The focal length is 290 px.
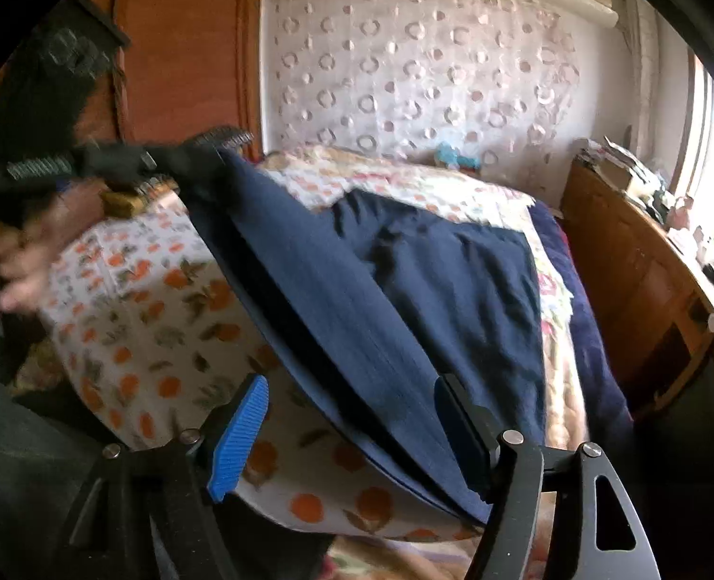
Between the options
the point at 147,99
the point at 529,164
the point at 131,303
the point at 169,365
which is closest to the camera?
the point at 169,365

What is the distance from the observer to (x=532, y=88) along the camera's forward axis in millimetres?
1425

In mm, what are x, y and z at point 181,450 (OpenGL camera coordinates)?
(-50, -45, -65)

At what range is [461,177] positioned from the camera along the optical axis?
4.809 feet

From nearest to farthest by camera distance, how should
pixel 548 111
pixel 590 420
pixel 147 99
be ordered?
1. pixel 590 420
2. pixel 147 99
3. pixel 548 111

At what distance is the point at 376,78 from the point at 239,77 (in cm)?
107.5

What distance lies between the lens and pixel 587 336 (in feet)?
1.949

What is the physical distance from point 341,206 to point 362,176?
3.627ft

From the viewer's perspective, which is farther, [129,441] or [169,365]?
[169,365]

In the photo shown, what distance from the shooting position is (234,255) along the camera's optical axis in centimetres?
15.5

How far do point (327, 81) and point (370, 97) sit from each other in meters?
0.355

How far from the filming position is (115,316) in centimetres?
24.6

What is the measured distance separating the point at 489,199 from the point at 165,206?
1319 millimetres

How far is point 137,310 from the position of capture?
0.255m

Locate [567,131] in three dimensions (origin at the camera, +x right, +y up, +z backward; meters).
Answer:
(1.509, 1.166, -1.510)

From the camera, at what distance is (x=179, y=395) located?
19.1 centimetres

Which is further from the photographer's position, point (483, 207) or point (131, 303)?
point (483, 207)

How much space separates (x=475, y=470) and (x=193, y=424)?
0.189 meters

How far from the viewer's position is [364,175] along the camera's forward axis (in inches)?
54.48

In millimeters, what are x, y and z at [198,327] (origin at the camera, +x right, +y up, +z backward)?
(-145, -33, -245)

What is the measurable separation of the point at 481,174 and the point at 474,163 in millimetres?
187

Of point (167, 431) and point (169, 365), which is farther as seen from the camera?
point (169, 365)

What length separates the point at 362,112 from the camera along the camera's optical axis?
1934 millimetres
